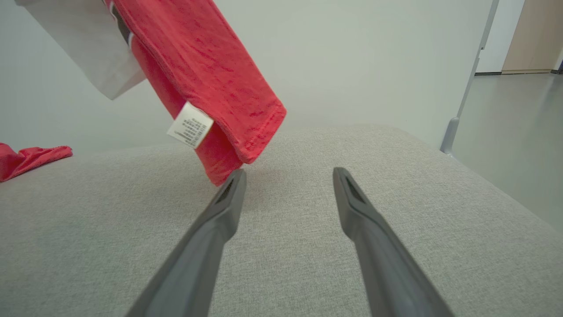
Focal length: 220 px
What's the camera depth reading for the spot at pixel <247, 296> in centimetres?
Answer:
18.9 cm
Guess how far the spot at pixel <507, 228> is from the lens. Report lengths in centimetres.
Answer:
23.7 cm
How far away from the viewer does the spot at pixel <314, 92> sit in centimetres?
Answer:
76.2 cm
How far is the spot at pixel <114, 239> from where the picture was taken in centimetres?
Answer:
24.1 cm
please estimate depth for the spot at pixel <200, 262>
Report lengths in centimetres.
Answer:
6.4 cm
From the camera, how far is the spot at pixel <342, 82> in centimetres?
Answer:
75.7 cm
